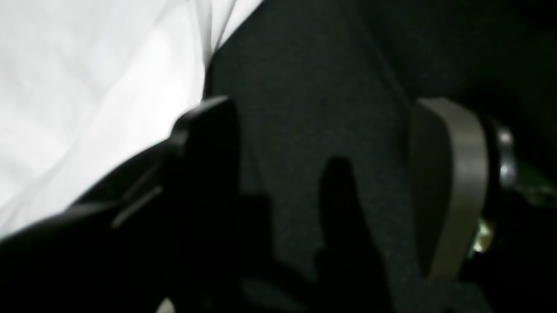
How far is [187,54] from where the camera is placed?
238 mm

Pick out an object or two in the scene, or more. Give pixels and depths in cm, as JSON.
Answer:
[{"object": "shirt", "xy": [27, 55], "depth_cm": 26.3}]

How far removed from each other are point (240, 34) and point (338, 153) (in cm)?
9.0

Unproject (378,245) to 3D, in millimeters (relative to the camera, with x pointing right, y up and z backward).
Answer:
(48, -43, -197)

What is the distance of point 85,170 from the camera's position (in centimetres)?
23.0

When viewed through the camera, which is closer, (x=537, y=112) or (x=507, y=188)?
(x=507, y=188)

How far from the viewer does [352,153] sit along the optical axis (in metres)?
0.211

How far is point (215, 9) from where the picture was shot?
24.1cm

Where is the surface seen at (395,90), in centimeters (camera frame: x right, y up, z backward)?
(6.2, 3.5, -21.5)

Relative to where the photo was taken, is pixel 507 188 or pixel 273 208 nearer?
pixel 507 188

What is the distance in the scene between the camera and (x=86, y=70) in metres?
0.253

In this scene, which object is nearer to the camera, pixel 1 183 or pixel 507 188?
pixel 507 188

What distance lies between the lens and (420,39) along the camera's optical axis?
220 millimetres

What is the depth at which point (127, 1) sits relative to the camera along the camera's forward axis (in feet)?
0.857

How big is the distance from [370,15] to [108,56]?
14.9 centimetres

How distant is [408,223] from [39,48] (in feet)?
0.756

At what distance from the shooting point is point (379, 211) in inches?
7.92

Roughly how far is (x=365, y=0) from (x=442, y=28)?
0.046 metres
